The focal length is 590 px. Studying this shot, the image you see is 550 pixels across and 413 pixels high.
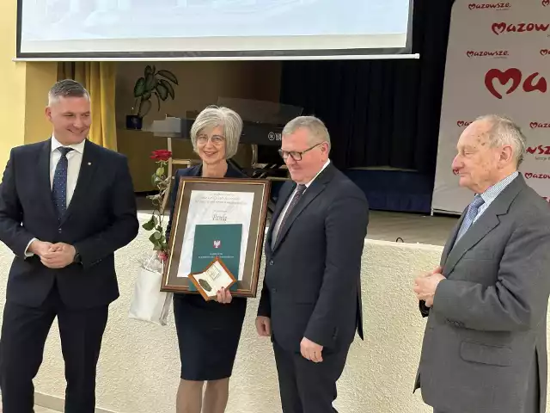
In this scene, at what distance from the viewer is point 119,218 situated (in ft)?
8.04

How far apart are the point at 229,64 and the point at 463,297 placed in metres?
6.38

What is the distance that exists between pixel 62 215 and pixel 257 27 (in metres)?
1.37

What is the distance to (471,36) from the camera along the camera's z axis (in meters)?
6.06

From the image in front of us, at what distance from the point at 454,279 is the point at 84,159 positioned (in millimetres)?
1511

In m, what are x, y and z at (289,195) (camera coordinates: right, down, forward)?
(0.05, -0.04, 2.22)

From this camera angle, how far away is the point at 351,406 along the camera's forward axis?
2.81 metres

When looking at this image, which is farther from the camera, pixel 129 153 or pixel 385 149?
pixel 385 149

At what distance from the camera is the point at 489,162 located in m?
1.61

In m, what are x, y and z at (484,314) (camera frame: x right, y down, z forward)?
(0.55, 0.28, 1.55)

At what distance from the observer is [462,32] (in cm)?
609

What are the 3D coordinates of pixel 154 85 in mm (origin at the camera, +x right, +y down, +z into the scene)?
(-1179, -1179, 5805)

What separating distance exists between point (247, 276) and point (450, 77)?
4721mm

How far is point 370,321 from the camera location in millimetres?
2750

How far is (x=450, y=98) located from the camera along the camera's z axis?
20.5 feet

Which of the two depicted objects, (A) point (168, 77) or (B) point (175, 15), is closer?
(B) point (175, 15)

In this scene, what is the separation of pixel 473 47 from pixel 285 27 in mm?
3778

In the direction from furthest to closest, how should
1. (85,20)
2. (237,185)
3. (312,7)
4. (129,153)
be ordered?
(129,153), (85,20), (312,7), (237,185)

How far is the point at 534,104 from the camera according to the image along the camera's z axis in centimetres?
574

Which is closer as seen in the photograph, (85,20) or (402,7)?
(402,7)

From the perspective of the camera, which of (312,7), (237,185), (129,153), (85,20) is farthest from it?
(129,153)

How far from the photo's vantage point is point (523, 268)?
152 cm

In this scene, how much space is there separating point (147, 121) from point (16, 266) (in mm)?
3734
